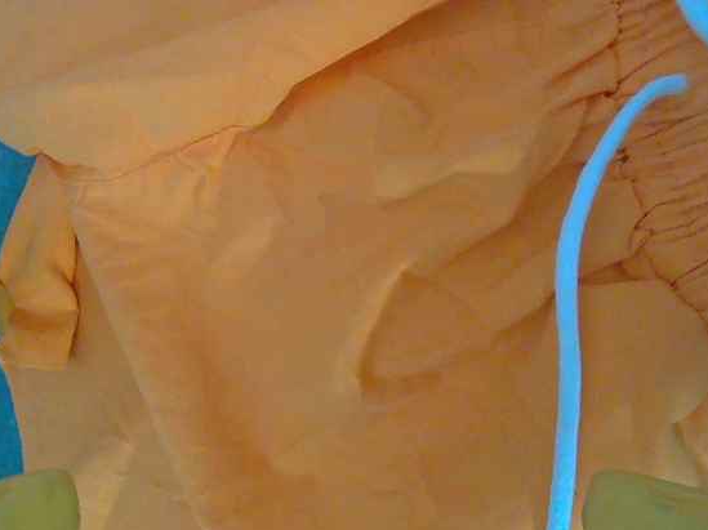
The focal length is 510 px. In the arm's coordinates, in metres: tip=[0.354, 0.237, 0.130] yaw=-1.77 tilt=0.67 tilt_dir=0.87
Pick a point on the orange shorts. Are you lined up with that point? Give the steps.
Orange shorts: pixel (299, 323)
Going straight down, the gripper lands at: (481, 382)
Offset right in the image ≈ -0.070 m
Offset up in the image ≈ 0.013 m
Image right, in the arm's axes = (cos(yaw), sin(yaw)) = (cos(-1.77), sin(-1.77)) = (-0.198, -0.980)
Image up, in the arm's axes = (-sin(yaw), cos(yaw)) = (0.980, -0.198)
Move = offset right × image right + offset up × image up = -0.070 × (-0.198, -0.980) + 0.013 × (0.980, -0.198) = (0.027, 0.066) m
Goal = tip + move = (0.354, 0.237) + (0.027, 0.066) = (0.381, 0.303) m
Length of the move = √(0.027² + 0.066²) = 0.071 m
Lined up (within 0.02 m)? 0.071 ≥ 0.02, so no
